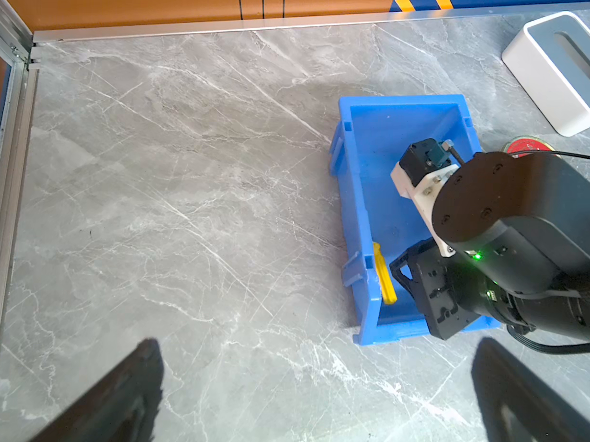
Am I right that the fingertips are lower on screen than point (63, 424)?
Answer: No.
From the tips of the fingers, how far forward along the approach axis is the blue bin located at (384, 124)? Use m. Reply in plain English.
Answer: Approximately 0.317 meters.
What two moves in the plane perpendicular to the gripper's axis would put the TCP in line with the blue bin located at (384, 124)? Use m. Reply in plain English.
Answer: The gripper should go 0.082 meters to the right and 0.039 meters down.
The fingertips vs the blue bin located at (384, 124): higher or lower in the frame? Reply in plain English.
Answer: In the frame, the fingertips appear lower than the blue bin located at (384, 124).
